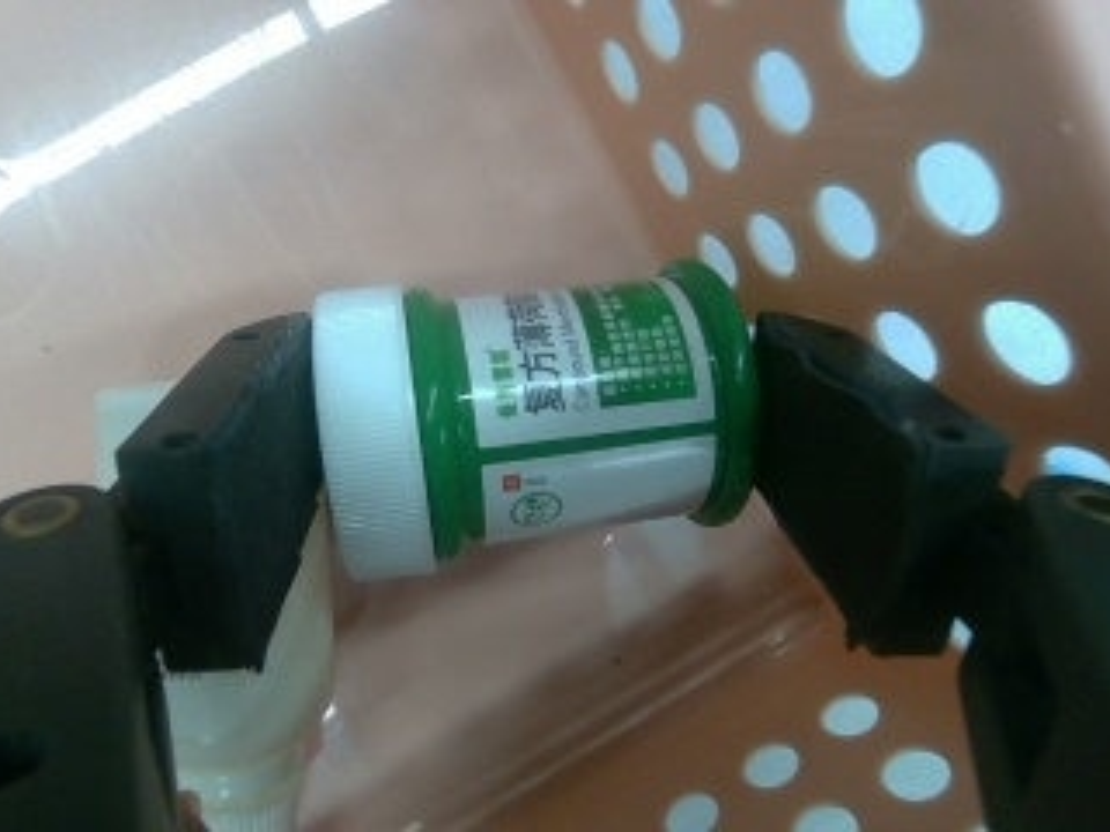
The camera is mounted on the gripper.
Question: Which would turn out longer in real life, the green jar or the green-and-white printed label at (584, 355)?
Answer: The green jar.

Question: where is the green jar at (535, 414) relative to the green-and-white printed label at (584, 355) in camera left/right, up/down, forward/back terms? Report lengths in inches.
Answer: Left: 0.2 inches, down: 0.3 inches, back: 0.1 inches.

